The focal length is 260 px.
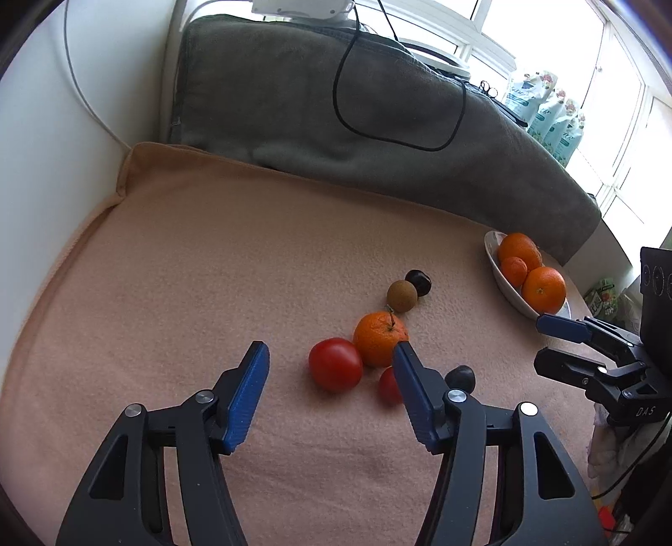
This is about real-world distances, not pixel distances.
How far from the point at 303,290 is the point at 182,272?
3.66 inches

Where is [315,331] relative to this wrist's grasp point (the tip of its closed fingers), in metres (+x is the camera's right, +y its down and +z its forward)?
(-0.011, 0.000, 0.041)

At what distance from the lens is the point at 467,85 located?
34.1 centimetres

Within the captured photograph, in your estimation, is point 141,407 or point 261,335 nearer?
point 141,407

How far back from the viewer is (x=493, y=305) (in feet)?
0.82

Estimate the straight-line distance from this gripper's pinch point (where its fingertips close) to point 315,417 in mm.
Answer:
43

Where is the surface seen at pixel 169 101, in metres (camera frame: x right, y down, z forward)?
(-0.194, -0.213, 0.207)

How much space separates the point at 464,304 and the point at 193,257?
252 millimetres

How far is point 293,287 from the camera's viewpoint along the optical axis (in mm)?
192

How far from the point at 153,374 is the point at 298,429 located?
0.289ft

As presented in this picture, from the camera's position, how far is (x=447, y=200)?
32.3 centimetres

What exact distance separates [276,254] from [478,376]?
0.650ft

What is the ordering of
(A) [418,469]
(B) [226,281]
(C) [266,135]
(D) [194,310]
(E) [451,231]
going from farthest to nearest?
(E) [451,231] → (C) [266,135] → (B) [226,281] → (D) [194,310] → (A) [418,469]

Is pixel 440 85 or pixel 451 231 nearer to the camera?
pixel 440 85

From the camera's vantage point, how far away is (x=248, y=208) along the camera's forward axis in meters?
0.24

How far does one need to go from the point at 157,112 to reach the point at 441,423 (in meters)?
0.38

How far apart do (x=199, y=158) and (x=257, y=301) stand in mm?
191

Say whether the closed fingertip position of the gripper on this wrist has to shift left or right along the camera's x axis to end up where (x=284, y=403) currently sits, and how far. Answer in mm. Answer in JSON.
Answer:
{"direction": "left", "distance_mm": 26}

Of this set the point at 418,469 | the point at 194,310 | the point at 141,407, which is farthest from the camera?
the point at 194,310

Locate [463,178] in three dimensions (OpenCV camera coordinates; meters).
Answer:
(0.172, -0.132, 0.288)

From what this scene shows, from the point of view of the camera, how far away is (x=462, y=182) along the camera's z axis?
29.3cm

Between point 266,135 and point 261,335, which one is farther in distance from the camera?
point 266,135

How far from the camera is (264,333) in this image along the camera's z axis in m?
0.16

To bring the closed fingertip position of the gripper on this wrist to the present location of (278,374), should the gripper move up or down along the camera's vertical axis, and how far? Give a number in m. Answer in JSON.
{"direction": "down", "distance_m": 0.021}

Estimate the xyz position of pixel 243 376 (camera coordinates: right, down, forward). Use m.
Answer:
(-0.032, 0.035, 0.085)

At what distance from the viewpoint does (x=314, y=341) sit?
0.17 metres

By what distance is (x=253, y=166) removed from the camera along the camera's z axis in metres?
0.27
